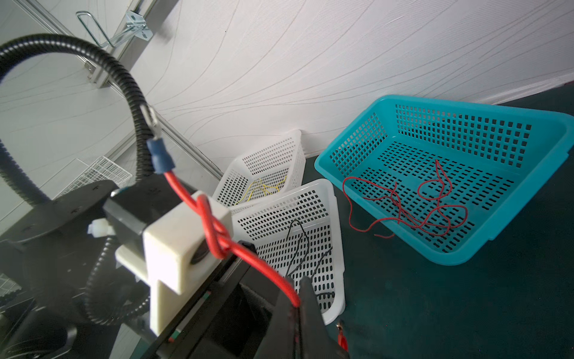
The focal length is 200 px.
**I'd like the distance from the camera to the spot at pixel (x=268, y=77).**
22.7 in

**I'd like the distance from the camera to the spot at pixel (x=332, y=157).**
20.9 in

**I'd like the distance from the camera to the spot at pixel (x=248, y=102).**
25.7 in

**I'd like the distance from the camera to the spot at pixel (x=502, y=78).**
17.5 in

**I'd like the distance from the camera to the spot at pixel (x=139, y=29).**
19.5 in

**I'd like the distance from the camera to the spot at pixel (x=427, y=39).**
17.0 in

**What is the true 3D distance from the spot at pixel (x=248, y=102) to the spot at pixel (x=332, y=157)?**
13.0 in

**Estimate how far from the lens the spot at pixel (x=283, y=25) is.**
19.0 in

